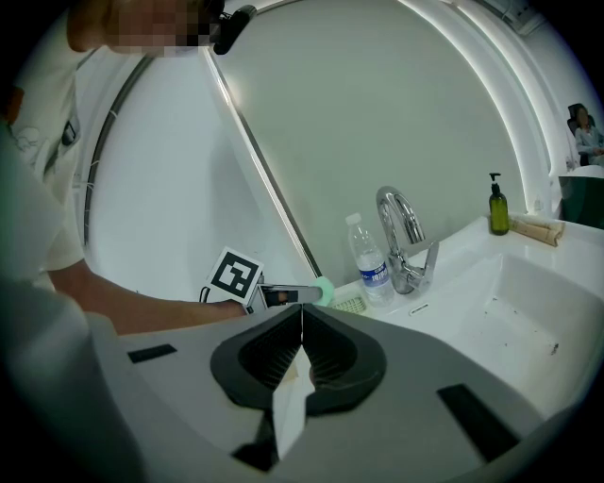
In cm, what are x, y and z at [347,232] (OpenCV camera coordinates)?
(18.1, -2.8, 56.2)

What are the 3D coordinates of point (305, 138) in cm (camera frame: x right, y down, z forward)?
(0.9, -39.8, 49.3)

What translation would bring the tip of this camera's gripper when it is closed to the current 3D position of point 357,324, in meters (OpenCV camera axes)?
(0.039, -0.003, -0.033)

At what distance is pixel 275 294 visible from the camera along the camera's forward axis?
0.21m

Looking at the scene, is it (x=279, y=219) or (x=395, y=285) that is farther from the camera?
(x=279, y=219)

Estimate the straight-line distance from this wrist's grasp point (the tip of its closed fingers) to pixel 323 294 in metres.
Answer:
0.17

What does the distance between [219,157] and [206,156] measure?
0.06 metres

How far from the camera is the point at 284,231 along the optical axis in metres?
0.52

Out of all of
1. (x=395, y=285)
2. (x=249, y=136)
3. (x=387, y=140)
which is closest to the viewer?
(x=395, y=285)

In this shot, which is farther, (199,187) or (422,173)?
(422,173)

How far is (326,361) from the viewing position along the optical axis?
0.07m

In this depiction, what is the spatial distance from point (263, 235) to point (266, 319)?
33.2cm

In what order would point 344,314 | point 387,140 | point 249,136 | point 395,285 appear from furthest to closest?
point 249,136 > point 387,140 > point 395,285 > point 344,314

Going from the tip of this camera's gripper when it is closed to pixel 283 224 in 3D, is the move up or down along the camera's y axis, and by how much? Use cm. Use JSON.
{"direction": "up", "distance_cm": 10.8}

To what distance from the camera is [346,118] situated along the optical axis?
451mm

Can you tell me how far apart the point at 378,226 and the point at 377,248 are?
304 millimetres

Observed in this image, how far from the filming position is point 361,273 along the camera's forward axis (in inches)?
11.65

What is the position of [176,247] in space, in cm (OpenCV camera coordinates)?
(-51.8, 3.4, 47.0)

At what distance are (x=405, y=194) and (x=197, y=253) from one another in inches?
32.65

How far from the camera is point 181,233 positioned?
0.45 meters

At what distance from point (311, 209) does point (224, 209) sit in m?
0.32

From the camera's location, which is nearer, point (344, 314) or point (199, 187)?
point (344, 314)

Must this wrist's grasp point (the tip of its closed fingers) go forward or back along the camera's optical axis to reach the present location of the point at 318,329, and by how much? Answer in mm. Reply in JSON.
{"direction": "back", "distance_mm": 23}

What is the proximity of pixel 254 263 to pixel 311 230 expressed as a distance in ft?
1.32

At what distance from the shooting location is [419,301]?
10.20 inches

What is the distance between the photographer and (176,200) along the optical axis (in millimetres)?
423

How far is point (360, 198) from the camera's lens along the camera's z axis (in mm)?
522
